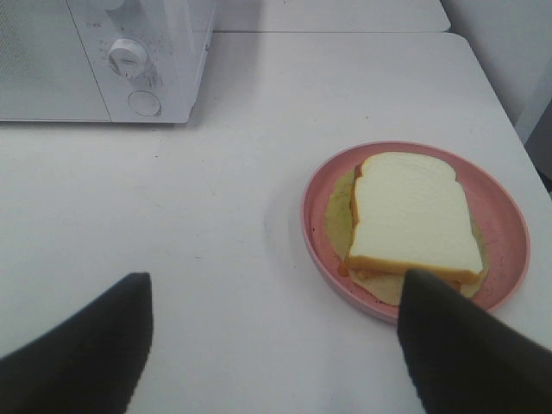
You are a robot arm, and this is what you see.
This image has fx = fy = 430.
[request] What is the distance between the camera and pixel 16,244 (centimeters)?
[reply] ~42 centimeters.
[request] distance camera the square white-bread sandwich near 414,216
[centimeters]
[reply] ~38 centimeters.
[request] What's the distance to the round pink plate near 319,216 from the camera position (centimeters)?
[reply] ~43 centimeters.
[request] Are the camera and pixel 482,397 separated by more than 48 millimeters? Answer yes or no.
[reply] Yes.
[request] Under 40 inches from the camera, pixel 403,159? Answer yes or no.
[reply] Yes.
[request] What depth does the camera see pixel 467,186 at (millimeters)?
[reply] ~445 millimeters.
